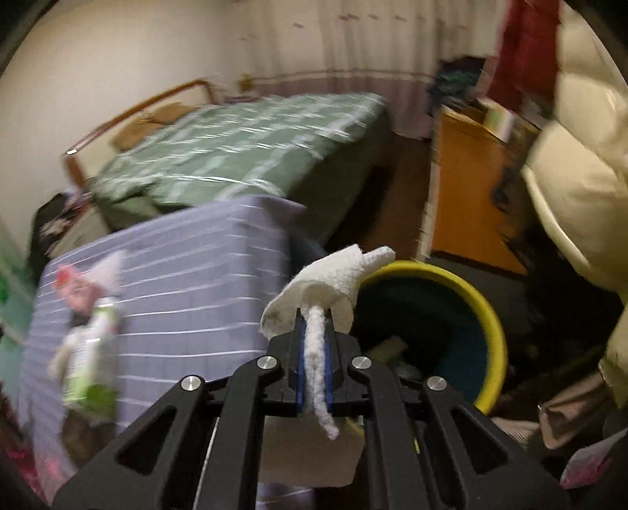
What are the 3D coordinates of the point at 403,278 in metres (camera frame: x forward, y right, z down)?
(0.310, 0.125, 0.029)

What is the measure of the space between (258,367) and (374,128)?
1639mm

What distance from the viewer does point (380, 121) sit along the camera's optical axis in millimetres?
1497

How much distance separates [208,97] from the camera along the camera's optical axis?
229.4 centimetres

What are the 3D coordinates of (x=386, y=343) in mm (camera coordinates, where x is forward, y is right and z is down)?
(375, 128, 146)

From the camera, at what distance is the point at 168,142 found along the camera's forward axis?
1507 mm

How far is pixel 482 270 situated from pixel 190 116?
251.0 cm

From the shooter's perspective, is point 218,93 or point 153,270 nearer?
point 153,270

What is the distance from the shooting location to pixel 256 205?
31.7cm

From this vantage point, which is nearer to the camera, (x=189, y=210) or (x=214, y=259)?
(x=214, y=259)

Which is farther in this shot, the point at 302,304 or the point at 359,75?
the point at 359,75

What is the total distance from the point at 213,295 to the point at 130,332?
12.6cm

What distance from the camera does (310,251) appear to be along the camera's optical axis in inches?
15.91

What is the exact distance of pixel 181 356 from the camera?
202 millimetres

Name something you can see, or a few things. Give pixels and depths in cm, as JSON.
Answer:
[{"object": "yellow-rim trash bin", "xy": [491, 314], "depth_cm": 22.8}]

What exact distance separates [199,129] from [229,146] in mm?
827

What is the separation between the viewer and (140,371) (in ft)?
0.616

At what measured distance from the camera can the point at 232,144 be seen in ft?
3.527
